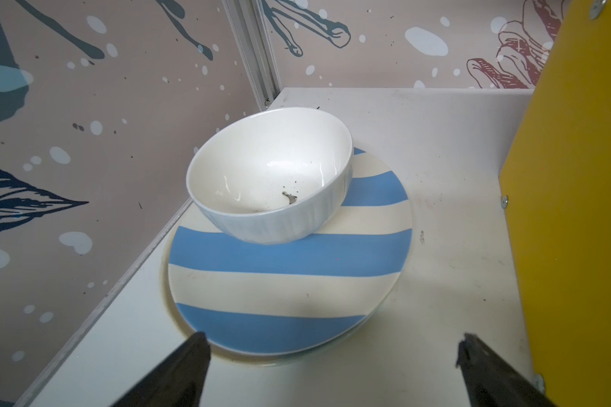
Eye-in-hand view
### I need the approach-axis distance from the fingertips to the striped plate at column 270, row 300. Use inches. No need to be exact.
About 3 in along the axis.

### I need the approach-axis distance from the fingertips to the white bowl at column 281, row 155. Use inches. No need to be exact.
About 7 in along the axis.

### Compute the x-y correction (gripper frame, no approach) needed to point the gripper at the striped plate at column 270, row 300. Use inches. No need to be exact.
Move the gripper 2 in left and 2 in down.

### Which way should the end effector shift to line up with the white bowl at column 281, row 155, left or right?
Easy: left.

